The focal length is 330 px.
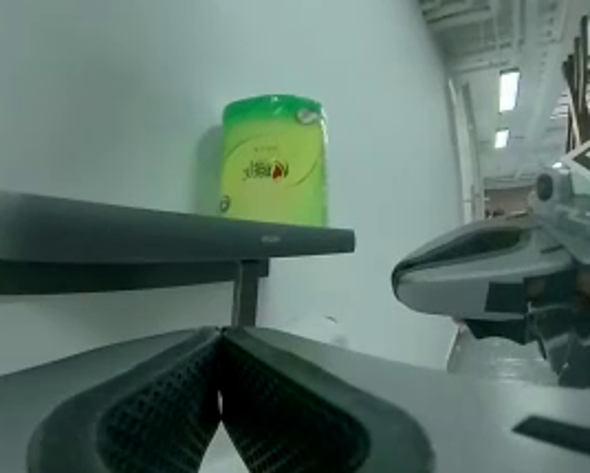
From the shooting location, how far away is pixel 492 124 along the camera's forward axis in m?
4.308

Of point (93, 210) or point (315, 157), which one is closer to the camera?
point (93, 210)

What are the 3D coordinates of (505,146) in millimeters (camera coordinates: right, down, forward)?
(3353, -1265, 4900)

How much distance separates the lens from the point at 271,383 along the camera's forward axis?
8.7 cm

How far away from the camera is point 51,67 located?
146 millimetres

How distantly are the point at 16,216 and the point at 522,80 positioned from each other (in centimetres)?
425.1

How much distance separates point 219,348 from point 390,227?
0.711m

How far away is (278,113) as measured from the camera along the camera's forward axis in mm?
239

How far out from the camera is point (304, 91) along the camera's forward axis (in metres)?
0.420

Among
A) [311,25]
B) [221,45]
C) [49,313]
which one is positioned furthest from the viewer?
[311,25]

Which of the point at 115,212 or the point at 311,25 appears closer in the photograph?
the point at 115,212

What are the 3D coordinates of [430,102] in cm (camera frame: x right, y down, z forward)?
(68.1, -62.1, 152.8)

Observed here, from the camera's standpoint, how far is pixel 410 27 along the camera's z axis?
1311mm

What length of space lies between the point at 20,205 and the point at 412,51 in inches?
59.91

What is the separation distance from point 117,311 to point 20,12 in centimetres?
20.5

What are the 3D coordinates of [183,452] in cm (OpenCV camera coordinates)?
(-2.9, 6.4, 8.8)

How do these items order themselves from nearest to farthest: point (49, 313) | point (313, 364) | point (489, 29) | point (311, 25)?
point (313, 364) < point (49, 313) < point (311, 25) < point (489, 29)

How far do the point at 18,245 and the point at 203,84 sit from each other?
0.229 metres

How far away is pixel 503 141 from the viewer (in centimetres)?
478.9

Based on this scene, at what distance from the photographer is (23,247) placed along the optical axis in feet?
0.257

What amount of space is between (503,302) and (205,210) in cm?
21.8

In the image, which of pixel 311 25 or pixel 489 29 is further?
pixel 489 29

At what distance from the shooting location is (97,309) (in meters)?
0.191
